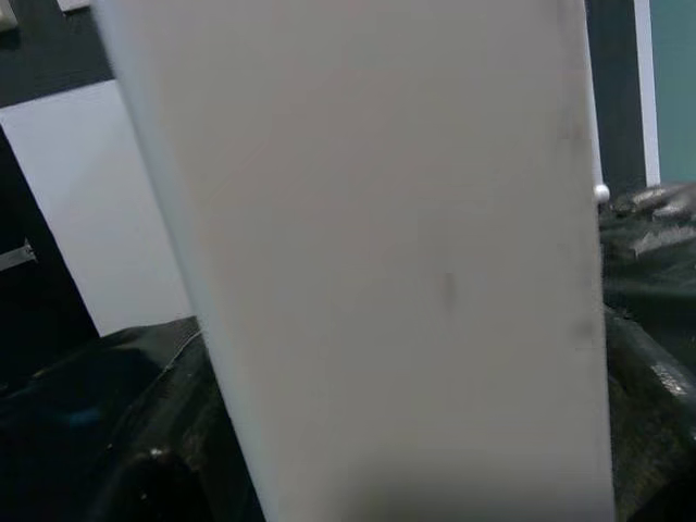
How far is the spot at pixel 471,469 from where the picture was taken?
0.059m

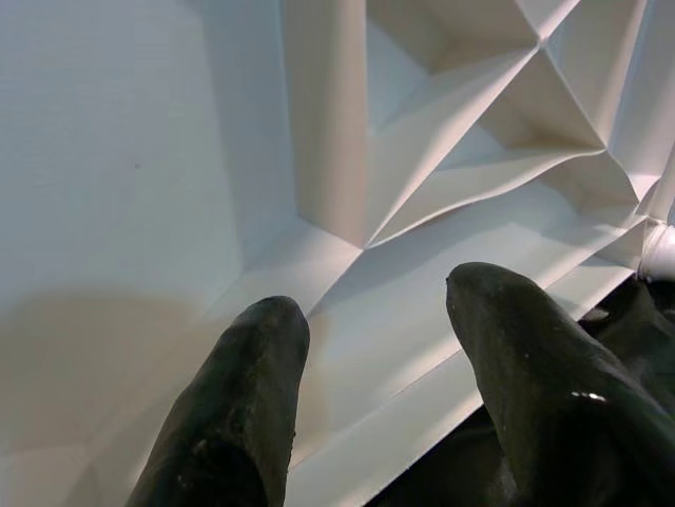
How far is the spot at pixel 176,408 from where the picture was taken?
0.066m

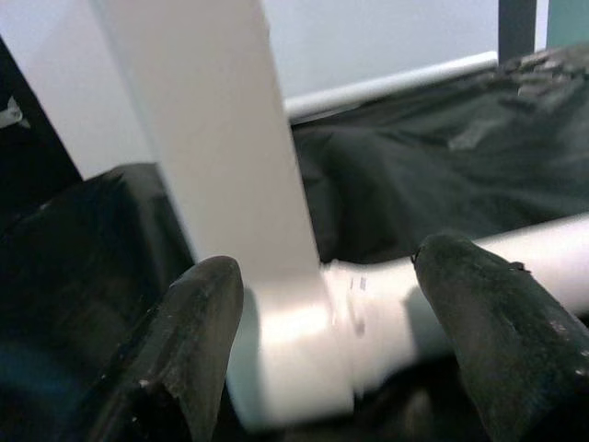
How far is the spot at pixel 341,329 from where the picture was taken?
0.118m

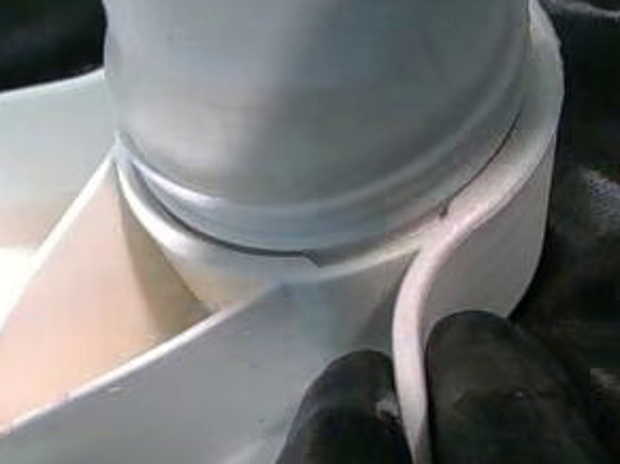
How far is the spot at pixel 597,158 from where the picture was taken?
0.128m

